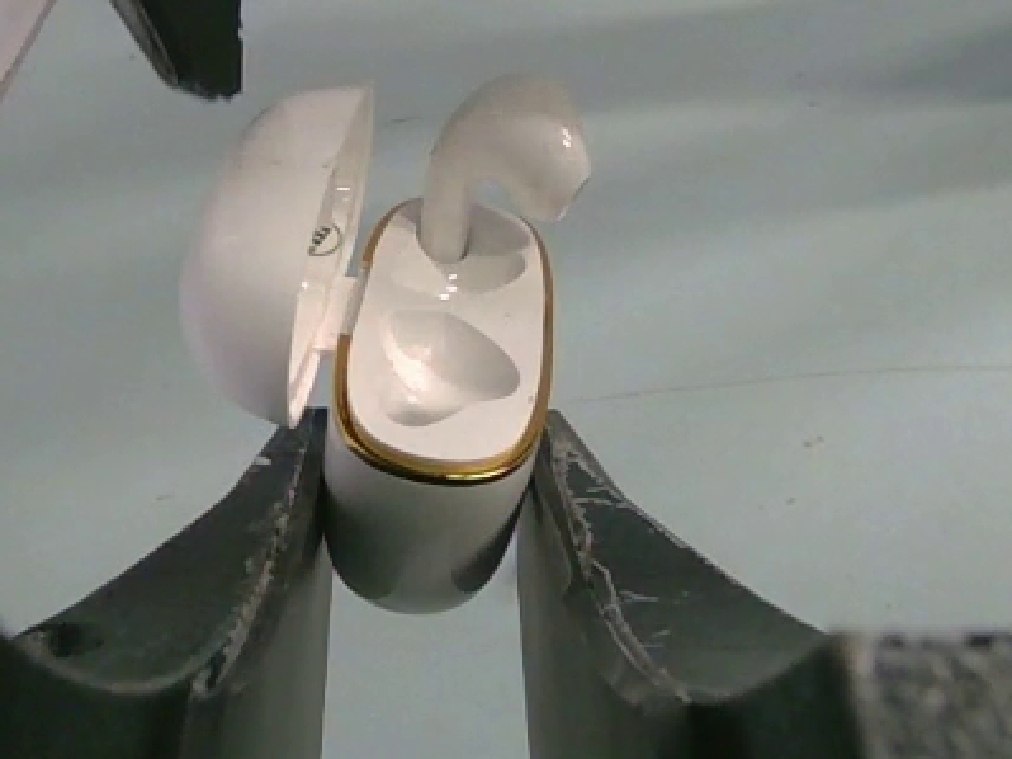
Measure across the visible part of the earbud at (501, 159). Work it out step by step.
Physical size ≈ 2.0 cm
Edges: (425, 192), (579, 127)
Size in the image = √((579 - 425)² + (192 - 127)²) = 167 px
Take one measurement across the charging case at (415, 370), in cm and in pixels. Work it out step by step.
Physical size ≈ 4.9 cm
Edges: (249, 124), (513, 515)
Size in the image = √((513 - 249)² + (515 - 124)²) = 472 px
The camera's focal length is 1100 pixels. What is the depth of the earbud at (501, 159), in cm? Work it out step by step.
Depth = focal length · physical size / size in the image = 1100 · 2.0 / 167 = 13.2 cm
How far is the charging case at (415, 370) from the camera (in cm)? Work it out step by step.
Depth = focal length · physical size / size in the image = 1100 · 4.9 / 472 = 11.4 cm
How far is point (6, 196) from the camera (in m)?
0.687
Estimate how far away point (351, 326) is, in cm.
11.8
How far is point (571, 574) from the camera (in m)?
0.091
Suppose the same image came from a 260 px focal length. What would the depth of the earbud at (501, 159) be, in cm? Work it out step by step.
Depth = focal length · physical size / size in the image = 260 · 2.0 / 167 = 3.1 cm
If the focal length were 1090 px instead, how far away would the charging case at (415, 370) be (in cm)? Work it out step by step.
Depth = focal length · physical size / size in the image = 1090 · 4.9 / 472 = 11.3 cm
